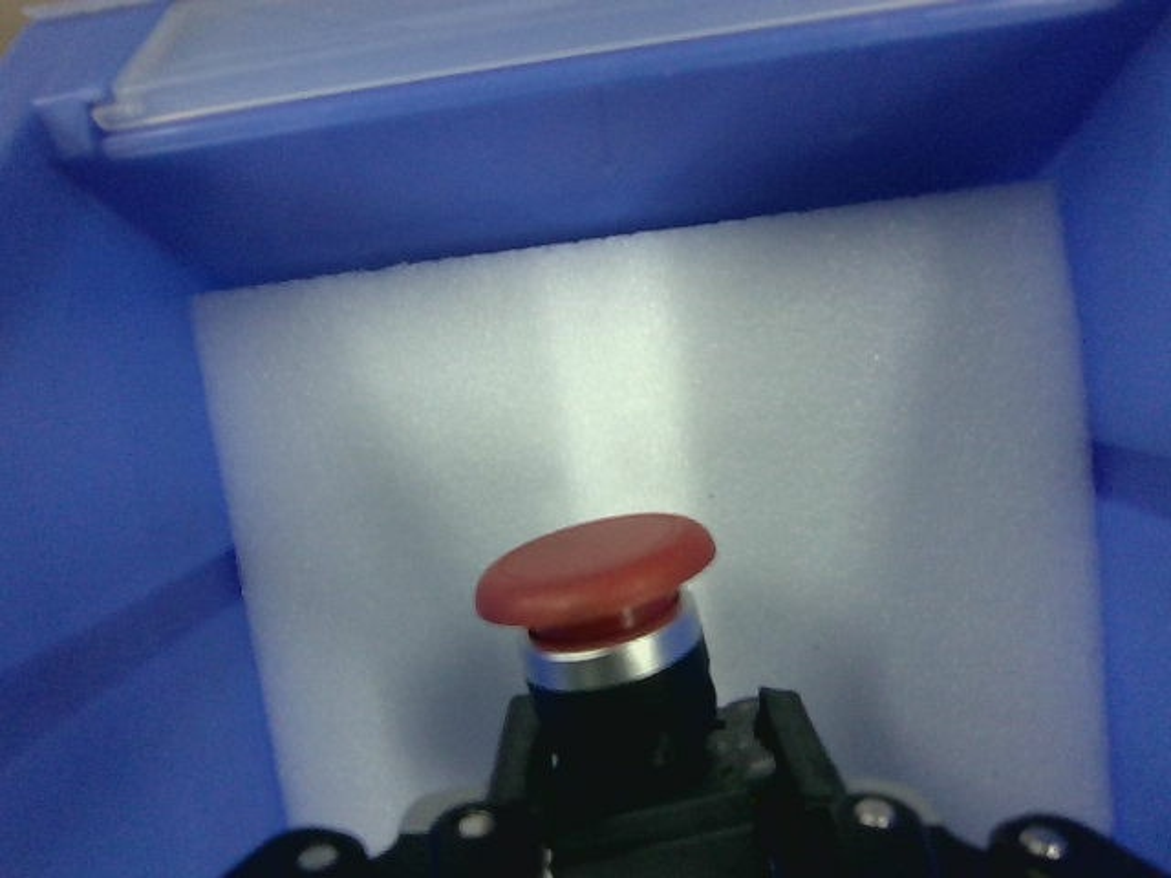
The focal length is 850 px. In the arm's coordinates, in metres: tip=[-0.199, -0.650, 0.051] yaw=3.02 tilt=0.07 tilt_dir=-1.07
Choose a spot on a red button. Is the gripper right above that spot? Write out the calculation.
Red button: at (595, 584)
Where the gripper would land: (651, 745)
Error right in the picture ≈ -0.009 m
Error up in the picture ≈ 0.037 m
Picture right, in the arm's axes = (cos(yaw), sin(yaw)) = (cos(3.02), sin(3.02)) = (-0.993, 0.121)
Picture up, in the arm's axes = (-sin(yaw), cos(yaw)) = (-0.121, -0.993)
Move = error right × picture right + error up × picture up = -0.009 × (-0.993, 0.121) + 0.037 × (-0.121, -0.993) = (0.004, -0.038) m
Target = tip + move = (-0.199, -0.650) + (0.004, -0.038) = (-0.195, -0.688) m
Length of the move = √(0.004² + (-0.038)²) = 0.038 m
Lined up (within 0.02 m)? 0.038 ≥ 0.02, so no
